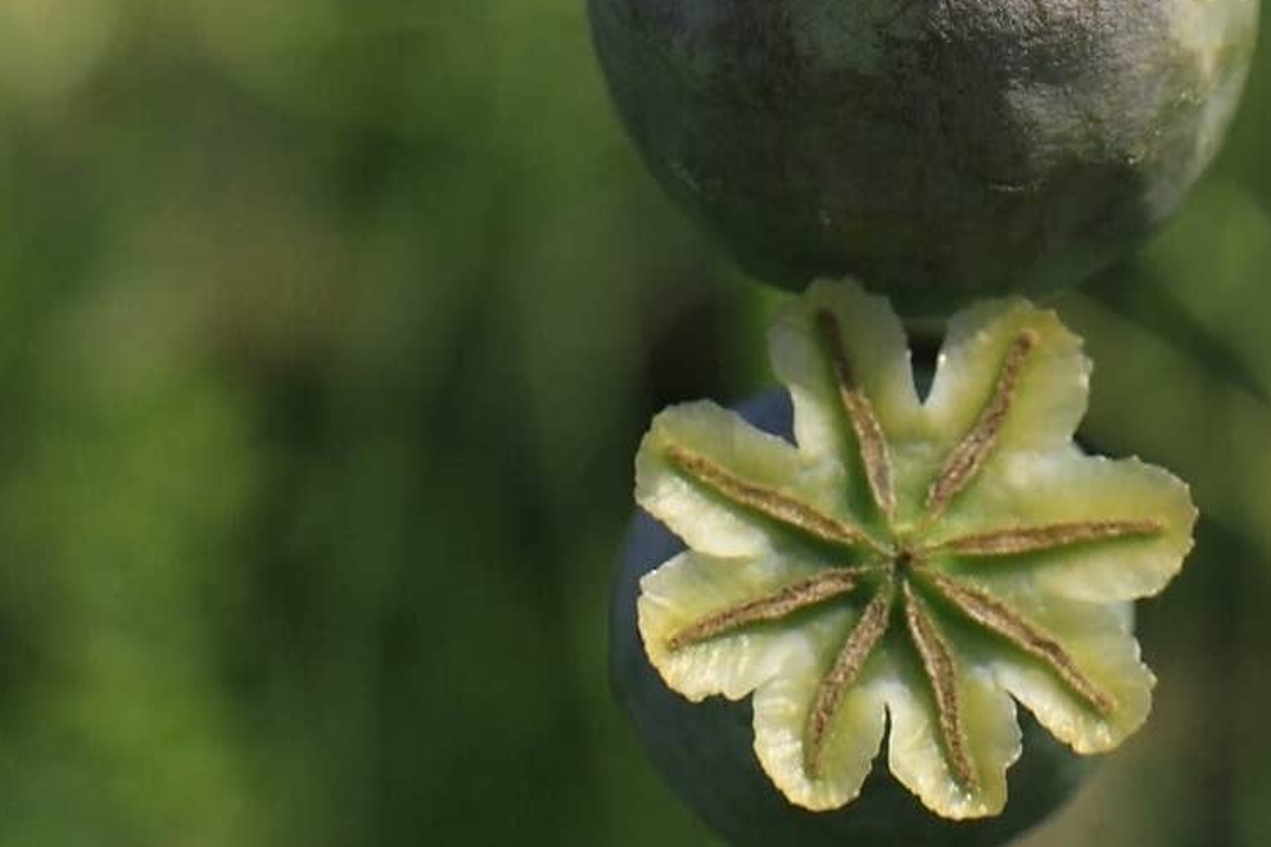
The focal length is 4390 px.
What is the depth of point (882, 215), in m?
0.194
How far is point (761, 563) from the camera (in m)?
0.199
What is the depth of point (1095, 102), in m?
0.195
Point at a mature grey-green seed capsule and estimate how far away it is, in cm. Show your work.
Position in the image: (932, 43)
Edges: (610, 82), (1256, 4)
Span in the image = sqrt((1256 - 610)^2 + (82 - 4)^2) = 651 px
Actual span ≈ 2.9 cm
Depth = focal length * actual span / span in the image = 4390 * 2.9 / 651 = 19.6 cm
